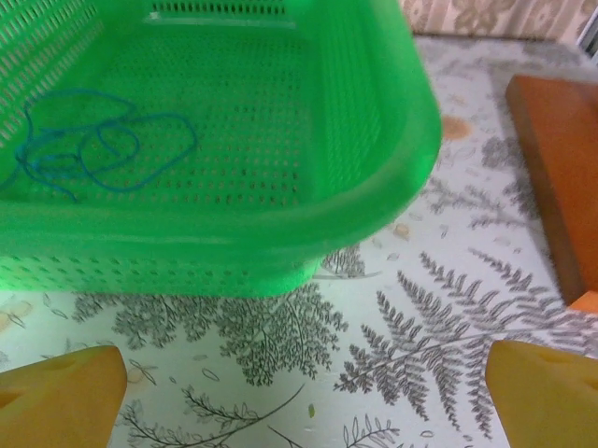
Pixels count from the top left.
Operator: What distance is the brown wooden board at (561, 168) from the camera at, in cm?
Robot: Roughly 23.2 centimetres
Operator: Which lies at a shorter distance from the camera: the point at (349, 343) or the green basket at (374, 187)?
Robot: The green basket at (374, 187)
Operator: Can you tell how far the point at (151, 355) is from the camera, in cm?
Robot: Roughly 16.6 centimetres
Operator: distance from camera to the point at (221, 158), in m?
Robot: Roughly 0.245 metres
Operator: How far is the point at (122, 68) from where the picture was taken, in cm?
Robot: Roughly 31.6 centimetres
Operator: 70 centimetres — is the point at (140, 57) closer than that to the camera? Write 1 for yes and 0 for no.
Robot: 1
